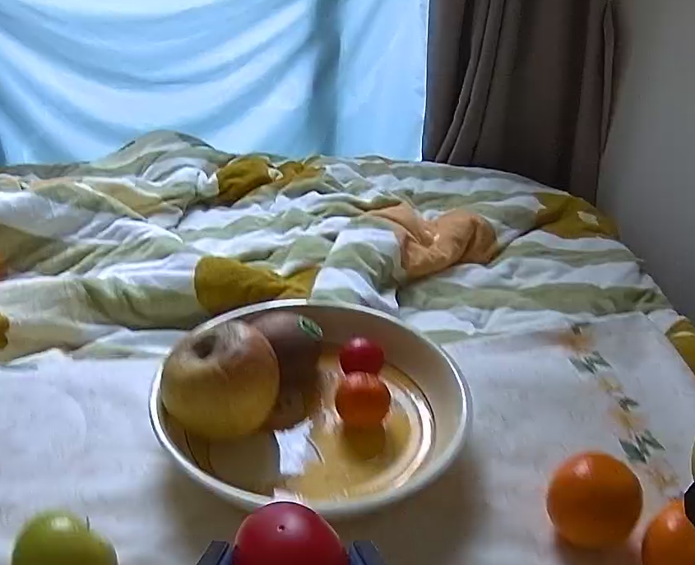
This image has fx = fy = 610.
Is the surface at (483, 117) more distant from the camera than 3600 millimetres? no
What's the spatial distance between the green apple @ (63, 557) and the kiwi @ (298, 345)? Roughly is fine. About 203 millimetres, straight-line.
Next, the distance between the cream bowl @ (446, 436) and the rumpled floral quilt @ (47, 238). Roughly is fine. Somewhere around 790 millimetres.
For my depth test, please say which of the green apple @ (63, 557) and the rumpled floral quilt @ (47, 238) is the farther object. The rumpled floral quilt, I'd say.
